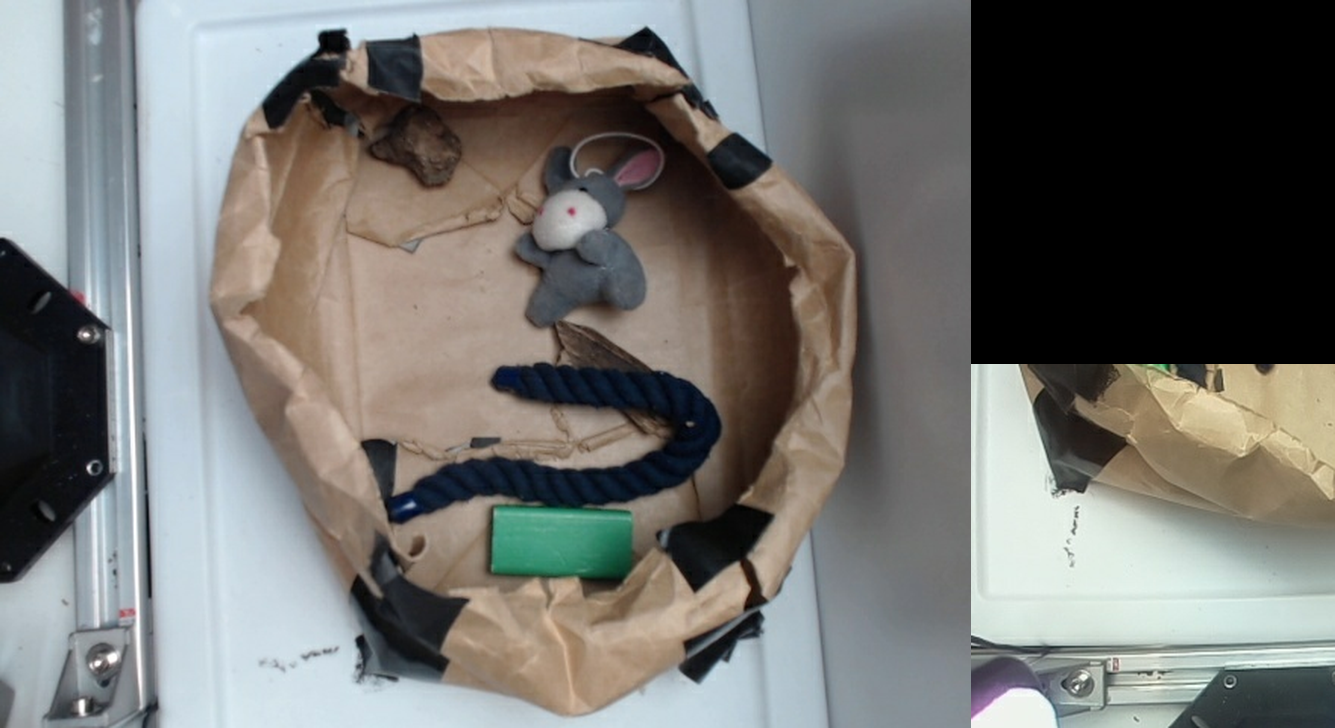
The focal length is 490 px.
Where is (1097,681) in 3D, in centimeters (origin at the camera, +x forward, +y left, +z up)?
(29.9, 3.3, -7.9)

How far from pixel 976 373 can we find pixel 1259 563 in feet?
0.695

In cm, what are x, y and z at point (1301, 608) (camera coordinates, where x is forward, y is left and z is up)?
(28.2, -8.6, -3.7)

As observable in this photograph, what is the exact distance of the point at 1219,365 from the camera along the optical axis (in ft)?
0.961

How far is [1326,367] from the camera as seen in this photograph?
0.932 feet

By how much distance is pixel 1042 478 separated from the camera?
30.7 cm

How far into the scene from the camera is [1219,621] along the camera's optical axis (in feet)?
0.947

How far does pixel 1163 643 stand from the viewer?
0.965ft

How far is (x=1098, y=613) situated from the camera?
299mm

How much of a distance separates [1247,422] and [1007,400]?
0.185m

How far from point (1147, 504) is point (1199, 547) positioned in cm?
4.1

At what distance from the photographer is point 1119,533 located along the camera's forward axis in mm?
299

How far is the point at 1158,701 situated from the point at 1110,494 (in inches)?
4.96

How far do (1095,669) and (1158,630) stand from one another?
0.143 ft

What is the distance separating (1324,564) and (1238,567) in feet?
0.164

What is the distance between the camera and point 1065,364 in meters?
0.199

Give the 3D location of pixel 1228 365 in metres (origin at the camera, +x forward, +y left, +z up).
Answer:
(0.292, -0.045, 0.110)

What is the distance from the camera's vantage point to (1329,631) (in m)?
0.279
